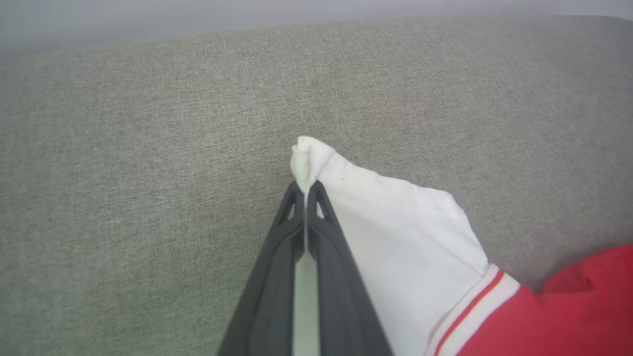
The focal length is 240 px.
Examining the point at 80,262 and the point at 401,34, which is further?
the point at 401,34

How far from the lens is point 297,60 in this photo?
20.5cm

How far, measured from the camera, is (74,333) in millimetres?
116

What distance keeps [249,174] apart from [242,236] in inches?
1.55

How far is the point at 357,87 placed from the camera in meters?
0.199

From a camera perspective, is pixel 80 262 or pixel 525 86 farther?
pixel 525 86

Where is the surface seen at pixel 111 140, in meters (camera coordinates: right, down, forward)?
(-0.135, -0.020, 0.156)

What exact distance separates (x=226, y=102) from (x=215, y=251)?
0.105 m

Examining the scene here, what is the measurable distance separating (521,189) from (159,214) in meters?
0.261

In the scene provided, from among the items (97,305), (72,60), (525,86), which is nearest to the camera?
(97,305)

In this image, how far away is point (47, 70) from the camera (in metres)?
0.171

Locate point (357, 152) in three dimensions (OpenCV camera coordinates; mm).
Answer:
(31, -13, 175)

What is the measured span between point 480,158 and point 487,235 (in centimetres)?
6.1

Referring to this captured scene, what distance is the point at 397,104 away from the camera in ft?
0.649

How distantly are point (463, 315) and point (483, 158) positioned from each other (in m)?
0.119

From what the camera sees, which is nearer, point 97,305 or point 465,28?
point 97,305

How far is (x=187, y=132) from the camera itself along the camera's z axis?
0.541ft

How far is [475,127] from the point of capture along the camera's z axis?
7.92 inches

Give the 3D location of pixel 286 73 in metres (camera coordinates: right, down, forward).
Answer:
(-0.023, -0.079, 0.197)

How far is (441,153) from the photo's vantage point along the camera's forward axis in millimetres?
186

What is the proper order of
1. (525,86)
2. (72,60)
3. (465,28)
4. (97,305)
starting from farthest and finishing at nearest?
(465,28), (525,86), (72,60), (97,305)

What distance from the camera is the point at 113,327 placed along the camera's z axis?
12.0 centimetres

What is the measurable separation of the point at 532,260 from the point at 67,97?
1.166ft
